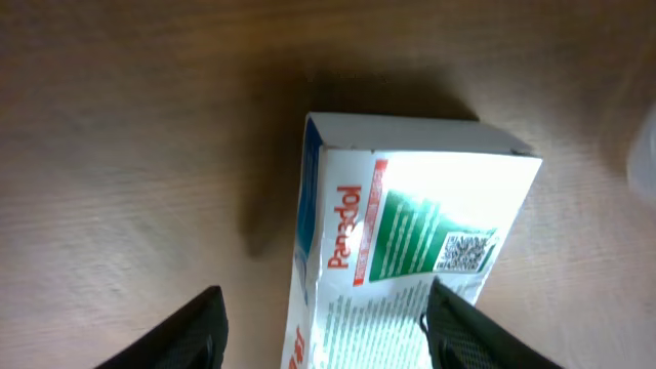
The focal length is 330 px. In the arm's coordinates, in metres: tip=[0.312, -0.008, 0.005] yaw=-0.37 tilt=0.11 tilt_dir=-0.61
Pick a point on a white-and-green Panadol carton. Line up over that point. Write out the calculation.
White-and-green Panadol carton: pixel (415, 183)
Going straight down, the gripper lands at: (326, 303)
Error right in the picture ≈ 0.020 m
Error up in the picture ≈ 0.041 m
Picture right, in the arm's axes = (cos(yaw), sin(yaw)) = (cos(-0.37), sin(-0.37)) = (0.932, -0.362)
Picture up, in the arm's axes = (-sin(yaw), cos(yaw)) = (0.362, 0.932)
Move = error right * picture right + error up * picture up = 0.020 * (0.932, -0.362) + 0.041 * (0.362, 0.932) = (0.033, 0.031) m
Goal = tip + move = (0.312, -0.008) + (0.033, 0.031) = (0.345, 0.023) m
Length of the move = sqrt(0.033^2 + 0.031^2) = 0.045 m
Lined up before moving (within 0.02 m)? 0.045 >= 0.02, so no
